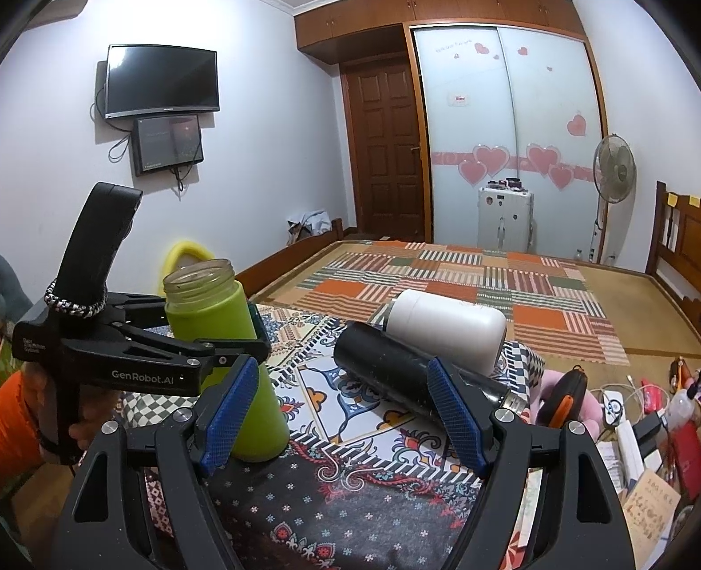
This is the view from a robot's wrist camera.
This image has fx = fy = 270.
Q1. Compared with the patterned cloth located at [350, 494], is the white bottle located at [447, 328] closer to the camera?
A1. Nope.

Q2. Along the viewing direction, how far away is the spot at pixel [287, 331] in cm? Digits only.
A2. 43.4

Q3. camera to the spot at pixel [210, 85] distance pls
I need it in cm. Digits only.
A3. 111.8

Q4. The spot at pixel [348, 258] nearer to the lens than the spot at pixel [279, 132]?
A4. Yep.

